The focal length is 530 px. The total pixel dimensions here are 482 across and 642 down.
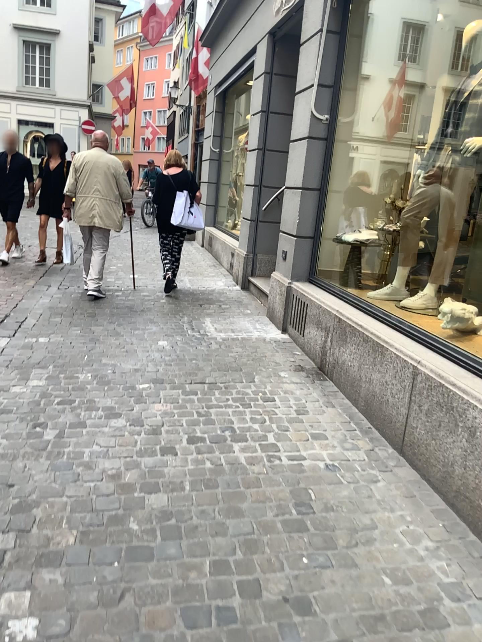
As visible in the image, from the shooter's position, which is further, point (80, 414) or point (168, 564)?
point (80, 414)

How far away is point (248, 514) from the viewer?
7.20ft

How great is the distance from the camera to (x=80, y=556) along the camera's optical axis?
1.88 m

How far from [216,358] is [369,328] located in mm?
1241

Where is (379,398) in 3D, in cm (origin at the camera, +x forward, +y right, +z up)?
(305, 80, -49)

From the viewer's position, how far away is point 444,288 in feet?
12.0

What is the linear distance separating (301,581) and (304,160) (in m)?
3.47

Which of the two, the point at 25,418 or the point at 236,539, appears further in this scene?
the point at 25,418

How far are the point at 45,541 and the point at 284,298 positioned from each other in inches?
127

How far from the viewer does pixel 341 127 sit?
4.47 m

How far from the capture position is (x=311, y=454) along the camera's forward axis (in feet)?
8.87

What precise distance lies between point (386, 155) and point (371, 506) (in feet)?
10.9

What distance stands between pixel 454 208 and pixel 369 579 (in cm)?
247

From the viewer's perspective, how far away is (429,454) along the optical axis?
252 cm

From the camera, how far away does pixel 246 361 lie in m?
4.01

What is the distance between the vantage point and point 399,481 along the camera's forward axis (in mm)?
2518

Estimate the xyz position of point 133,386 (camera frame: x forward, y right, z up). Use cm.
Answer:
(338, -68, -46)

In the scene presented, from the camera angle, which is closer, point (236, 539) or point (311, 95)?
point (236, 539)

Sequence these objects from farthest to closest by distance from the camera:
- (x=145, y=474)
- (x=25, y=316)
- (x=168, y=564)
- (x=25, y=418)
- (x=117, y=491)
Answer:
(x=25, y=316)
(x=25, y=418)
(x=145, y=474)
(x=117, y=491)
(x=168, y=564)

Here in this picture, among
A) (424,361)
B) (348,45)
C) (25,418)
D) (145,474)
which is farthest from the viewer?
(348,45)

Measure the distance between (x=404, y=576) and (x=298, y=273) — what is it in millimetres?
3149

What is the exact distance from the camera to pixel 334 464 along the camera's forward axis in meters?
2.62

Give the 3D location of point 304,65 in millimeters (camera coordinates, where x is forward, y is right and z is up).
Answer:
(4418, 528, 2065)
